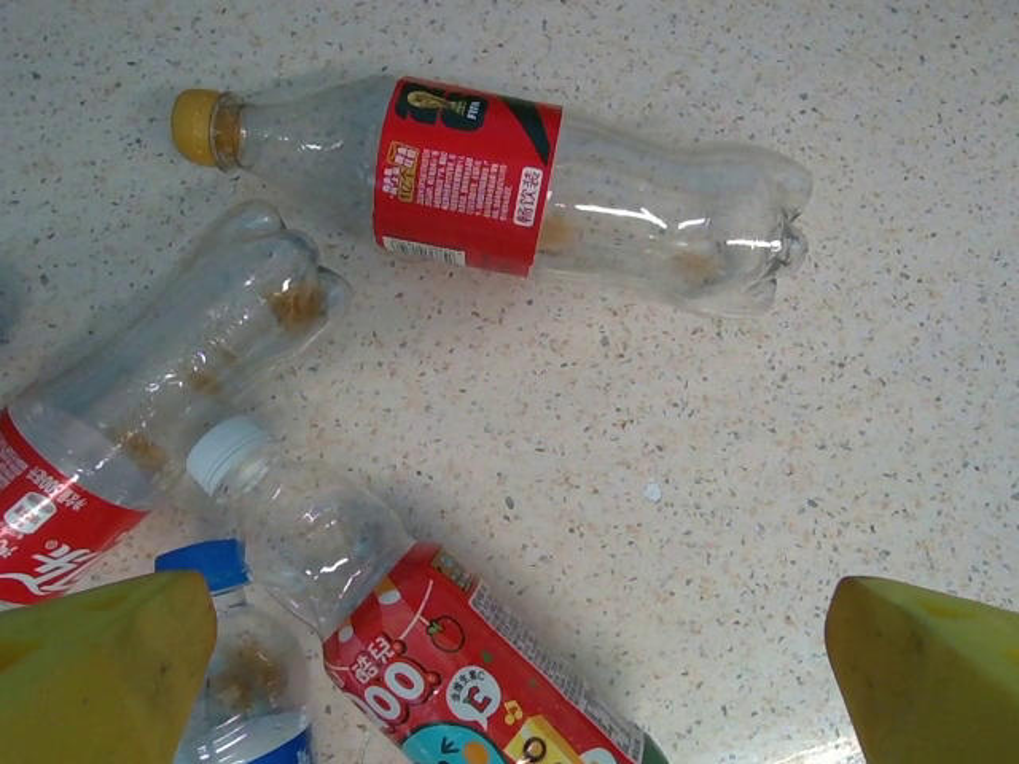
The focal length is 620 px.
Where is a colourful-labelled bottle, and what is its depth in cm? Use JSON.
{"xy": [462, 175], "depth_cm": 22.6}
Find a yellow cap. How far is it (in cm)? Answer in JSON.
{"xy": [196, 104], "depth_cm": 24.6}
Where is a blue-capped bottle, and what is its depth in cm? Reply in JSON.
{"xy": [249, 717], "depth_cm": 20.5}
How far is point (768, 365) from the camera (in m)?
0.288
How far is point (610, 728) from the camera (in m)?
0.209
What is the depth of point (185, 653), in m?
0.086
